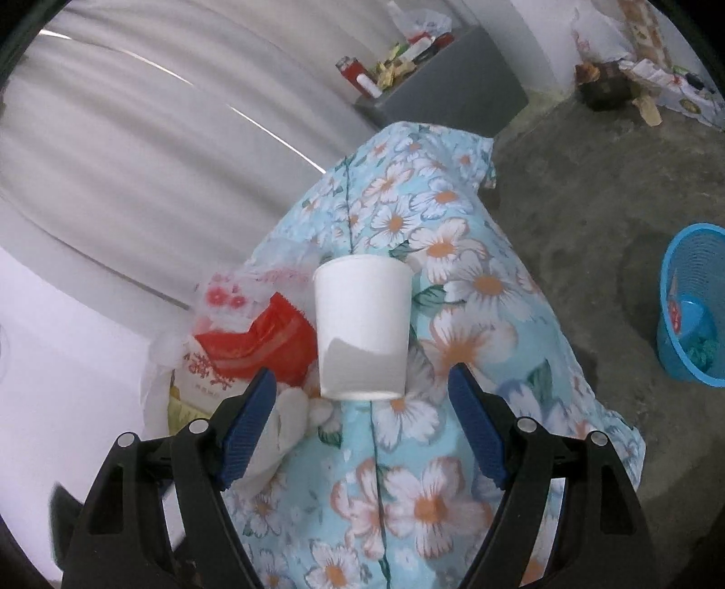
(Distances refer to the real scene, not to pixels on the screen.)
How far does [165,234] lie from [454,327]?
1.35 m

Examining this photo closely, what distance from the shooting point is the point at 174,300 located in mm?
1284

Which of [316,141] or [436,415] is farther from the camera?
[316,141]

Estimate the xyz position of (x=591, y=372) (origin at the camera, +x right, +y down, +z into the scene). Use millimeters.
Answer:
(490, 156, 421)

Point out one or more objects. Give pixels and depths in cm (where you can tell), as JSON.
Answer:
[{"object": "white paper cup", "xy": [362, 330], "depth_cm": 16.6}, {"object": "flowered blue cloth", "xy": [434, 498], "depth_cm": 12.9}, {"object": "blue mesh basket", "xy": [693, 303]}]

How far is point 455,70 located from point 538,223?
0.59 m

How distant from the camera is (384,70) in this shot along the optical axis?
75.9cm

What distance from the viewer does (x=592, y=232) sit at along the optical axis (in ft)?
1.68

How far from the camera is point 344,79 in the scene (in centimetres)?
86.5

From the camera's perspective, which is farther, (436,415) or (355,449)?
(355,449)

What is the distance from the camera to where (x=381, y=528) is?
0.14 m

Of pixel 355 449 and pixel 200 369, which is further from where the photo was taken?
pixel 200 369

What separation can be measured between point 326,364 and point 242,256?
124.8cm

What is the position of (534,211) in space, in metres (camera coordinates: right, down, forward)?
(0.507, -0.253, 0.666)

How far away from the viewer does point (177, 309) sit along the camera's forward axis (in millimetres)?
1314

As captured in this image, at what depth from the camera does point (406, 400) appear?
0.18 m

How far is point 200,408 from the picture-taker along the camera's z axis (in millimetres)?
235

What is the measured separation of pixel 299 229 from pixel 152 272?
1205mm
